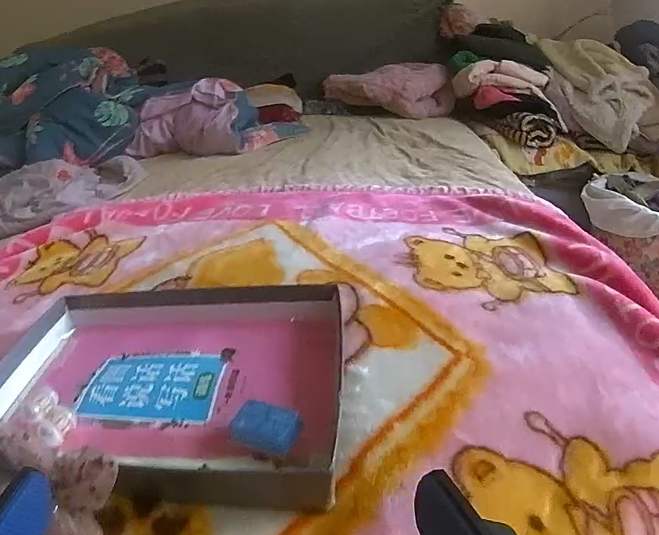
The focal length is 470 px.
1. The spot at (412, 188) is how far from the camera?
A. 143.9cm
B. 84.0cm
B
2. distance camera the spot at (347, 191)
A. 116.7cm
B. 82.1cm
B
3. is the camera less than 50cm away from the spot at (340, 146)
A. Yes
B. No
B
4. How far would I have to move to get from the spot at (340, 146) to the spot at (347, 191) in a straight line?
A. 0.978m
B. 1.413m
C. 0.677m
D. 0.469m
D
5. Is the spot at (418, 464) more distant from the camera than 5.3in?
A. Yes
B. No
A
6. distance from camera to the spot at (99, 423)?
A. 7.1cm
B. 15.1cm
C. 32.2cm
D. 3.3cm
C
